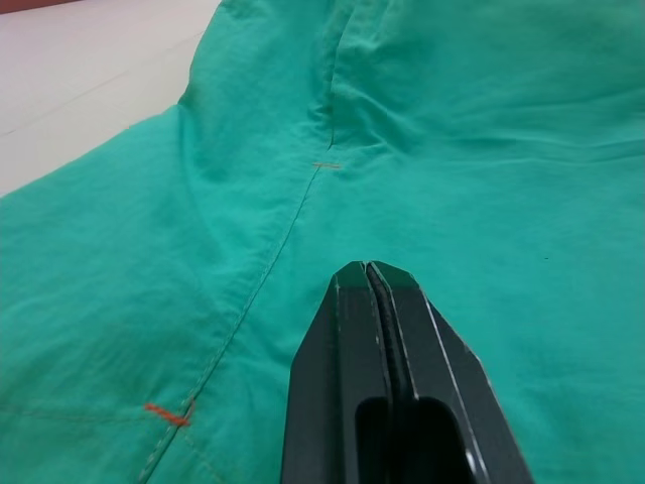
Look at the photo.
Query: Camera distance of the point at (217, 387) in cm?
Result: Approx. 8.0 cm.
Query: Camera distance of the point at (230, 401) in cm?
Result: Approx. 7.8 cm.
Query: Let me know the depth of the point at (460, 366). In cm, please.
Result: Approx. 6.2 cm.
